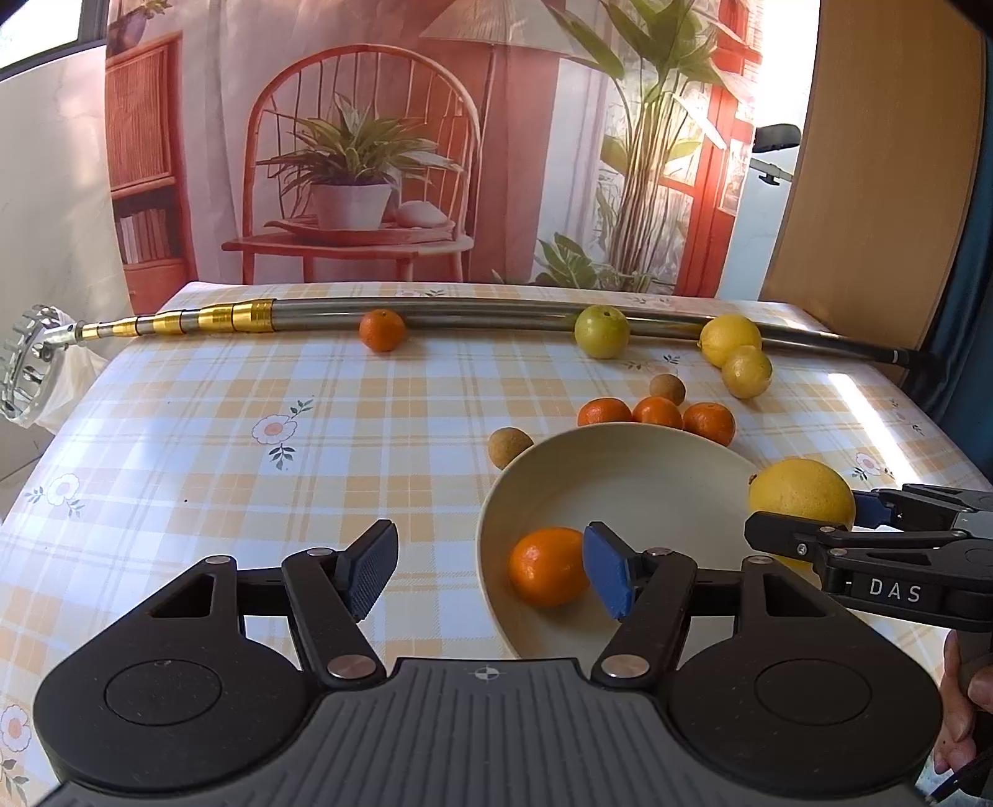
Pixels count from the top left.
(1) If the tangerine at <601, 410> were pushed sideways until it fit snugly against the small orange mandarin at <380, 329>, which way would it travel in the photo, right or left?
Options: left | right
Solution: left
(2) In a horizontally flipped copy of this image, which side of the tangerine at <601, 410> would the small orange mandarin at <380, 329> be on, left or right?
Options: right | left
Solution: right
(3) Would the cream plate at <660, 486> be left of centre in a horizontally flipped copy of this image?
Options: yes | no
Solution: yes
